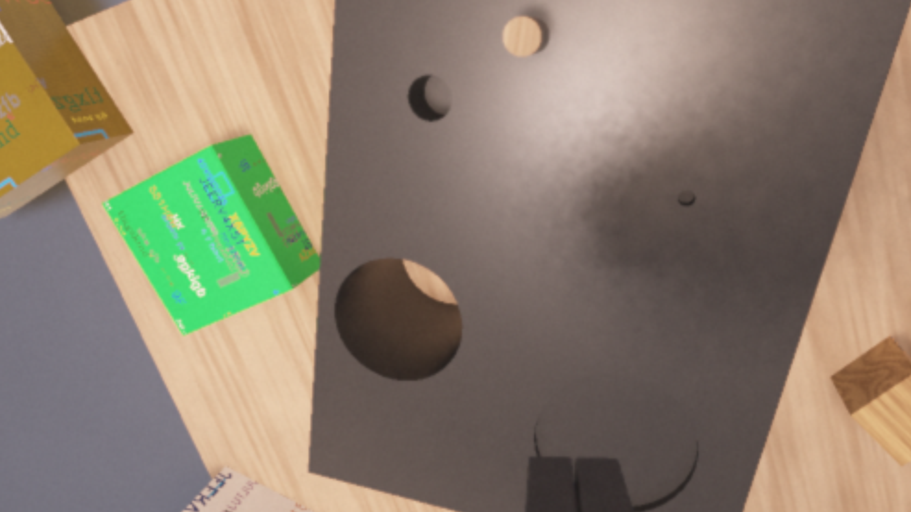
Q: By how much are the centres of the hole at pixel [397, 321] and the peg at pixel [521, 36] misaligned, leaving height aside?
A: 0.100 m.
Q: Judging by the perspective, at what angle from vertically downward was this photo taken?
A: 25°.
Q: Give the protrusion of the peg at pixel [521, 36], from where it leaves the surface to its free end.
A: 0.017 m.
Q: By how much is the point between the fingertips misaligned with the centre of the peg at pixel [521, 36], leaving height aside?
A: 0.078 m.
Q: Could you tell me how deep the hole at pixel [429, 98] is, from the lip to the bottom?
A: 0.016 m.
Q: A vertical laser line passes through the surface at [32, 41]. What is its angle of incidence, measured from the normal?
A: 90°.
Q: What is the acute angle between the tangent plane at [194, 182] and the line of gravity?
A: 90°.
